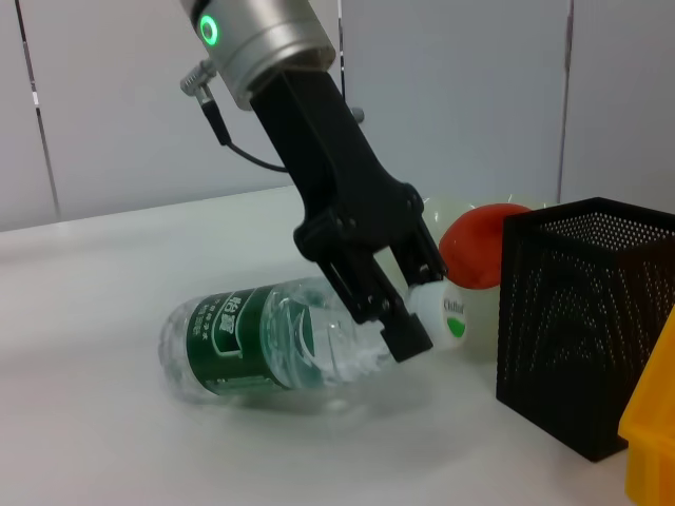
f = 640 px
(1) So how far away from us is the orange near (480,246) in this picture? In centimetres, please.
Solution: 49.2 cm
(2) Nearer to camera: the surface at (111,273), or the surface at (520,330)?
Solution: The surface at (520,330)
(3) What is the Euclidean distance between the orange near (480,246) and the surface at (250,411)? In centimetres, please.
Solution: 22.2 cm
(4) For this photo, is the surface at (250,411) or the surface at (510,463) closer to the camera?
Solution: The surface at (510,463)
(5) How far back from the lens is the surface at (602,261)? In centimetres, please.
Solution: 28.5 cm
